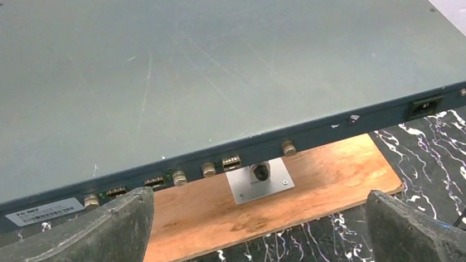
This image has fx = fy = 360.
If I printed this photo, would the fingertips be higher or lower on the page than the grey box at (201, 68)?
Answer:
lower
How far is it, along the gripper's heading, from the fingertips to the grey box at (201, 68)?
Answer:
18.1 centimetres
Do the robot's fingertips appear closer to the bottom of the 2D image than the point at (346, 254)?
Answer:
no
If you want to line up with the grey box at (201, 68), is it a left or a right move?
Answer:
left
